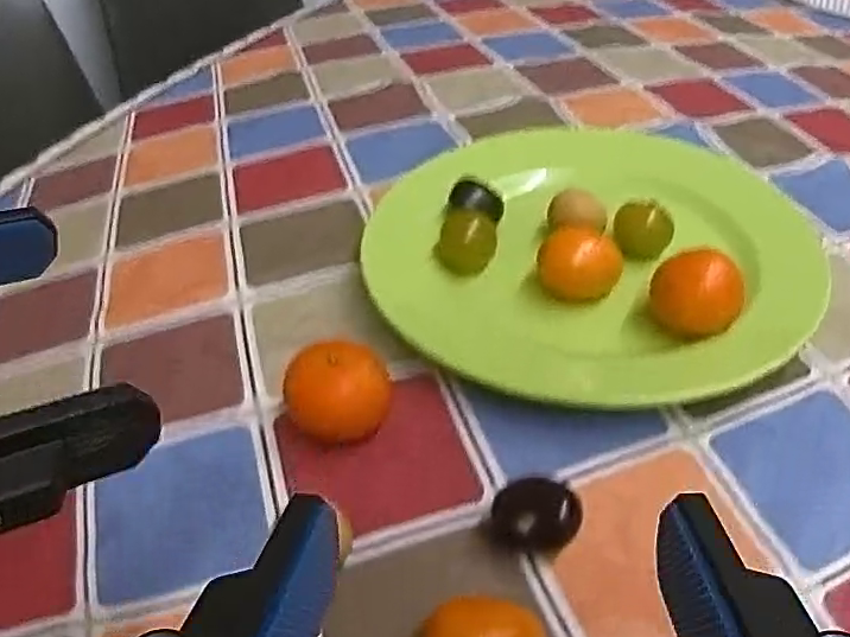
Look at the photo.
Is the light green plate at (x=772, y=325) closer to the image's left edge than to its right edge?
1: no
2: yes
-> 1
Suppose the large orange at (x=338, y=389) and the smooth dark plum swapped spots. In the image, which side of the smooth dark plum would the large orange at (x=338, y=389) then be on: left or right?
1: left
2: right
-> 2
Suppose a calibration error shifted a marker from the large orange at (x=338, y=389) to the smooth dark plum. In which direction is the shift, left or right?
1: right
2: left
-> 1
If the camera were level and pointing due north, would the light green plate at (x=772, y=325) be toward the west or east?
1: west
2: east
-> 2
